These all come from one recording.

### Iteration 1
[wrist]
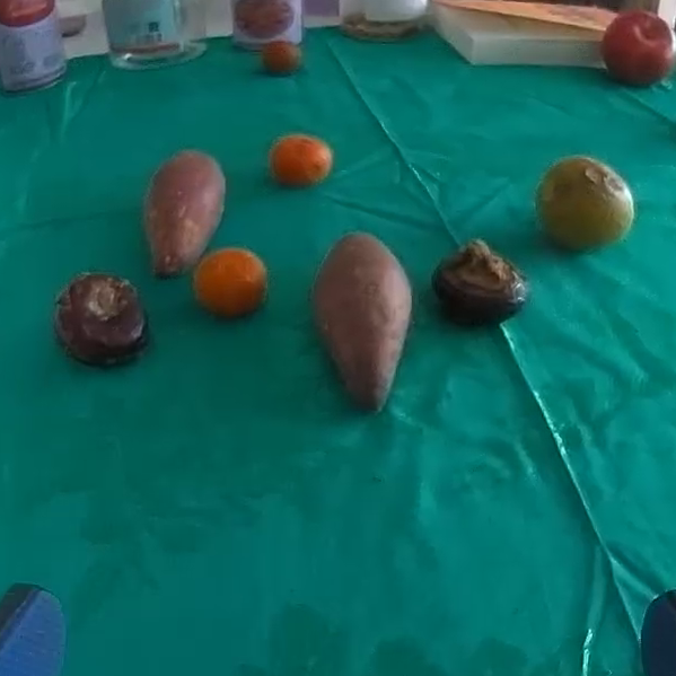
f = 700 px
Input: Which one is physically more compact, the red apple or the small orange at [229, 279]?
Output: small orange
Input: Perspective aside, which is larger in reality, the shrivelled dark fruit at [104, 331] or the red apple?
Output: red apple

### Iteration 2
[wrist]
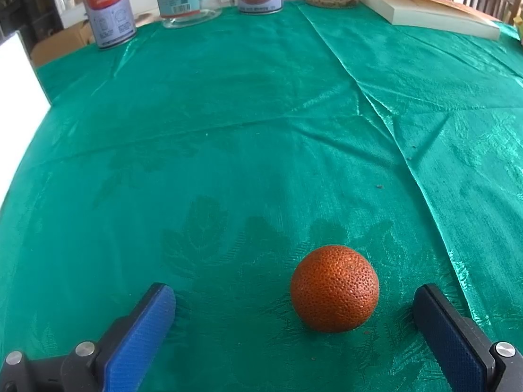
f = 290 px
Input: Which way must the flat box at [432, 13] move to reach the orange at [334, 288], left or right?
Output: left
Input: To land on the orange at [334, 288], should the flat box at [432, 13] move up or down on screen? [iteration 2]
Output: down
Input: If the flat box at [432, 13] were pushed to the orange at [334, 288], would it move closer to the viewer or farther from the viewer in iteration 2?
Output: closer
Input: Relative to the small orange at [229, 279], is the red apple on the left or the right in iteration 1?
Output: right
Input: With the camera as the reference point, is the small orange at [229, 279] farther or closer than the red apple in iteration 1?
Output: closer
